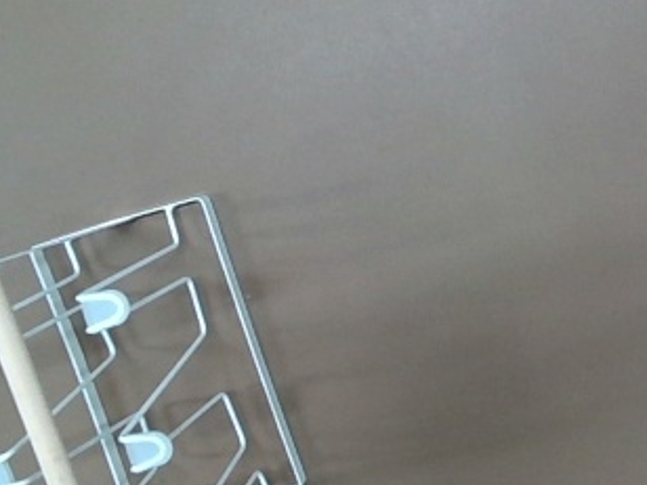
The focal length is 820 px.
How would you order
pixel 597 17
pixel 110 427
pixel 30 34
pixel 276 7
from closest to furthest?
pixel 597 17, pixel 276 7, pixel 30 34, pixel 110 427

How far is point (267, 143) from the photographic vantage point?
0.568m

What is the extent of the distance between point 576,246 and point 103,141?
0.333 metres

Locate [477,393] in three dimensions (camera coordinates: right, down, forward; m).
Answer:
(0.109, 0.107, 0.572)

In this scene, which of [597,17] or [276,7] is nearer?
[597,17]

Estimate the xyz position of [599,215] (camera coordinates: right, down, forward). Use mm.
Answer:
(187, -18, 532)

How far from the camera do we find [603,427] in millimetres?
559

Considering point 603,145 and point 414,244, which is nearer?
point 603,145

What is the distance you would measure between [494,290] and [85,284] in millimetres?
290

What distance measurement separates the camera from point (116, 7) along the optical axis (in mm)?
570

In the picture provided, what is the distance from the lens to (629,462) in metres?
0.560

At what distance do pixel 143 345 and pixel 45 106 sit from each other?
18.0cm

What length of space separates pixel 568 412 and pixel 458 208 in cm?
16.5

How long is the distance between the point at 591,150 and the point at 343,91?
0.172m

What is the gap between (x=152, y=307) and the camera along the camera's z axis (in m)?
0.608

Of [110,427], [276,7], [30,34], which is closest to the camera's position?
[276,7]

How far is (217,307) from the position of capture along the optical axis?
59.9 cm

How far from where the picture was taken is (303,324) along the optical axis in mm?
588

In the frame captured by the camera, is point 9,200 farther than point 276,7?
Yes

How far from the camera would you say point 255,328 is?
59.5cm

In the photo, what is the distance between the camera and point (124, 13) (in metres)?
0.570

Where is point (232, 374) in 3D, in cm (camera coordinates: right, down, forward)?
(-6.3, 9.4, 60.6)

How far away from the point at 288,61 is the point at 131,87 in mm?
110
